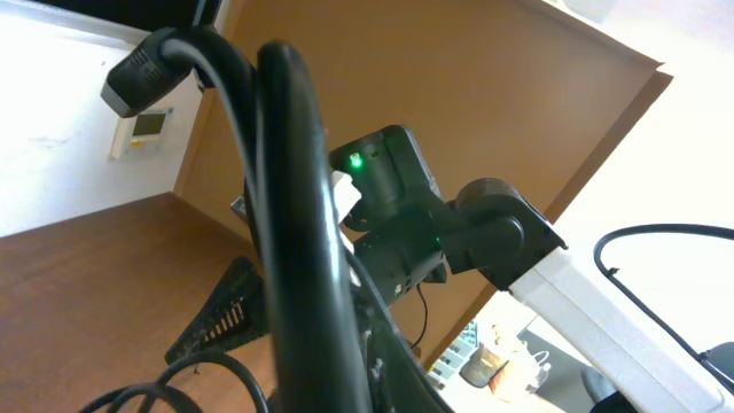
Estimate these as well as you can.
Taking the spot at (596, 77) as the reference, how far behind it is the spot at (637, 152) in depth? About 147 centimetres.
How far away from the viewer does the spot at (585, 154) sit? About 73 centimetres.
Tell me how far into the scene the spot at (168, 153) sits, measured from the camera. About 93 centimetres.
